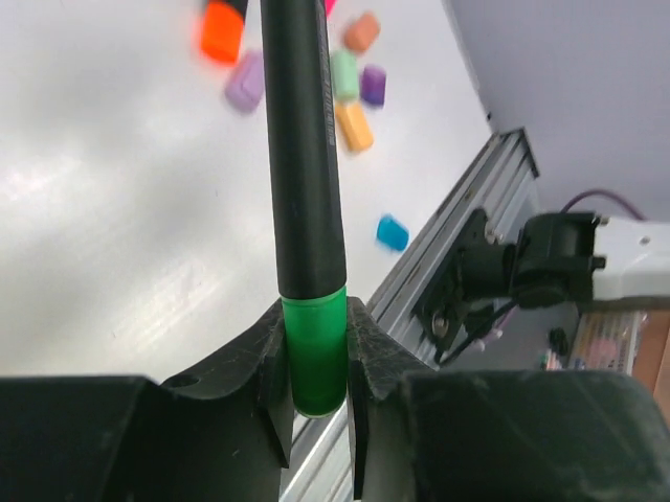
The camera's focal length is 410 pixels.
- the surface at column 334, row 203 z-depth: 10.1 centimetres.
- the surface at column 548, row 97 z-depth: 59.5 centimetres.
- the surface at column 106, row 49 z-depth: 23.1 centimetres.
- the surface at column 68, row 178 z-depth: 21.3 centimetres.
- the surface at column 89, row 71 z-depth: 22.4 centimetres.
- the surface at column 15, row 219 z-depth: 19.6 centimetres.
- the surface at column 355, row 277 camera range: 36.2 centimetres.
